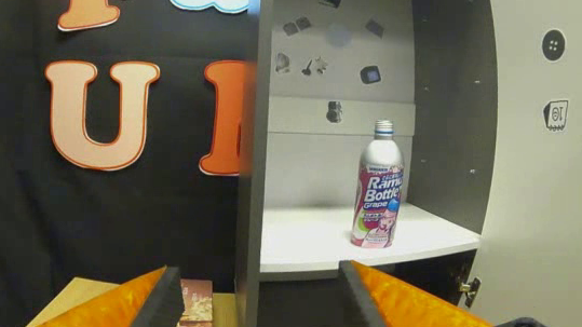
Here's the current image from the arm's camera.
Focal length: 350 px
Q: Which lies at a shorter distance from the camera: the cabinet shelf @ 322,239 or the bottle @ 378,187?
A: The bottle
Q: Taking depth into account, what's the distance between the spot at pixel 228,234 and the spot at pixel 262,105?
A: Around 627 millimeters
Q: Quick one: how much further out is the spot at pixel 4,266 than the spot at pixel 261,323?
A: Around 125 millimeters
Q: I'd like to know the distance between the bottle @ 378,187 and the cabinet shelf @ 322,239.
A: Around 138 millimeters
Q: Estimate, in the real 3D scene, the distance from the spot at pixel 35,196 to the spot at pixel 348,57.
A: Around 905 millimeters
